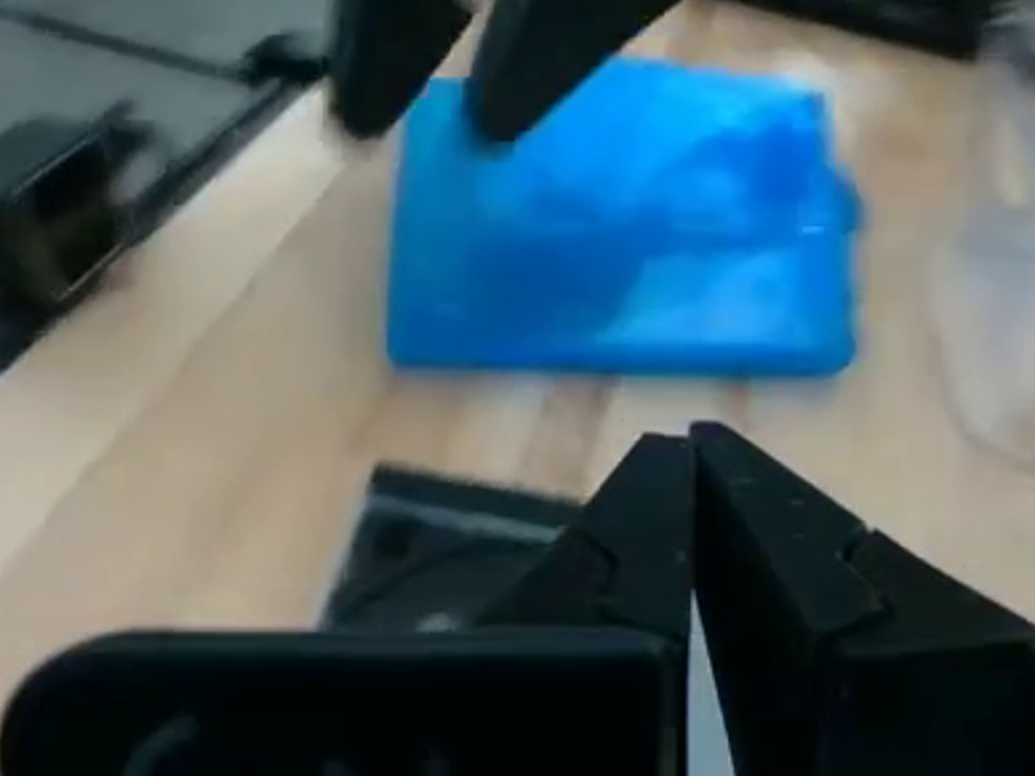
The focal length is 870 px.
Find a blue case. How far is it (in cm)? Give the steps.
Location: (628, 246)
Edge pixels: (396, 209), (857, 222)
Size in the image = √((857 - 396)² + (222 - 209)²) = 461 px
True size ≈ 18.9 cm
Depth = focal length · true size / size in the image = 870 · 18.9 / 461 = 35.7 cm
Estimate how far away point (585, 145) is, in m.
0.358
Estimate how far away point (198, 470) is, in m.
0.254
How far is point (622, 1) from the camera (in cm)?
21.3
